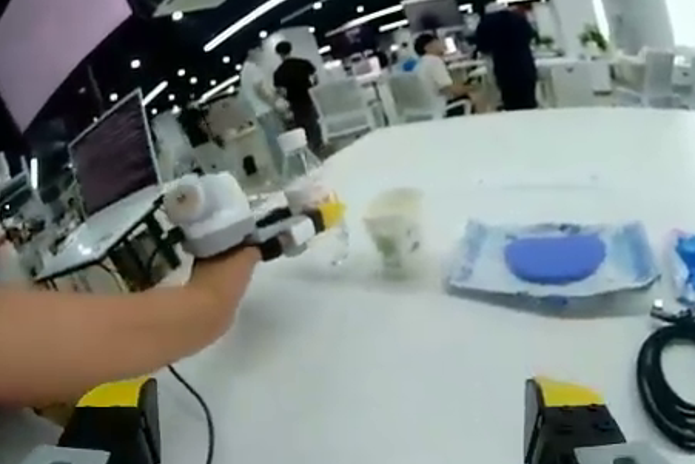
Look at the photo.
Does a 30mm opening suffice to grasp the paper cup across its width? No
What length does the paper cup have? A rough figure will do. 96mm
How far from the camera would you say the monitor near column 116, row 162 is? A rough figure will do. 629mm
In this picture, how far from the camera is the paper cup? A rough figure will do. 319mm
